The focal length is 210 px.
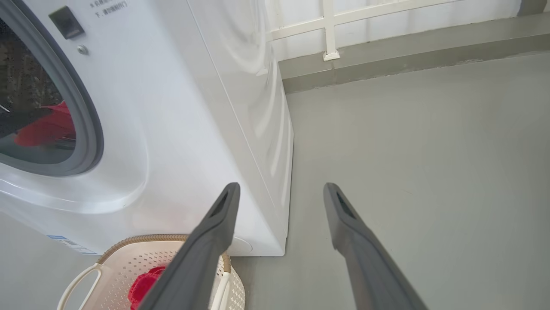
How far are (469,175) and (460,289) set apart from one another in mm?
260

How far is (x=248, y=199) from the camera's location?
296mm

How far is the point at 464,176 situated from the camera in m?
0.464

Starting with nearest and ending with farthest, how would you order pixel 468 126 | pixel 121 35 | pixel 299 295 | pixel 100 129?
pixel 121 35
pixel 100 129
pixel 299 295
pixel 468 126

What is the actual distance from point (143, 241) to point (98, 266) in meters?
0.091

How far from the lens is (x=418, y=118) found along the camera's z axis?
639 mm

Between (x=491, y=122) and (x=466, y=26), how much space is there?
0.618 m

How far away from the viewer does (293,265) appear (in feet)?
1.402

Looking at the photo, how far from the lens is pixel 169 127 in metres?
0.220

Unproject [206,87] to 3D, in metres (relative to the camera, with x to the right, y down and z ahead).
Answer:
(-0.066, -0.065, 0.203)

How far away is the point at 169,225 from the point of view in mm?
374

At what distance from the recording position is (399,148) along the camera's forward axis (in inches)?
22.63

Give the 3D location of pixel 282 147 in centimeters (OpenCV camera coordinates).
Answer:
(1.7, -1.7, 50.7)

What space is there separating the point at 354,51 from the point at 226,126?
3.160ft

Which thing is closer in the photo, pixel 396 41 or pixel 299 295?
pixel 299 295

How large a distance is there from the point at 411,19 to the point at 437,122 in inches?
25.13

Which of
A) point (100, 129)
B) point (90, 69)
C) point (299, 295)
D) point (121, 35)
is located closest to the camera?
point (121, 35)

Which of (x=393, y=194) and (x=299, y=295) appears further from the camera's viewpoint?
(x=393, y=194)

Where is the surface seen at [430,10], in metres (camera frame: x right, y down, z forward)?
(0.694, -0.643, 0.906)

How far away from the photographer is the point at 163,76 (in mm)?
181

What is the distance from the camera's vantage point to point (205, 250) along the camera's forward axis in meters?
0.068

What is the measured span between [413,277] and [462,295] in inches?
2.74

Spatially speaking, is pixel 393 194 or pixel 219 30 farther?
pixel 393 194
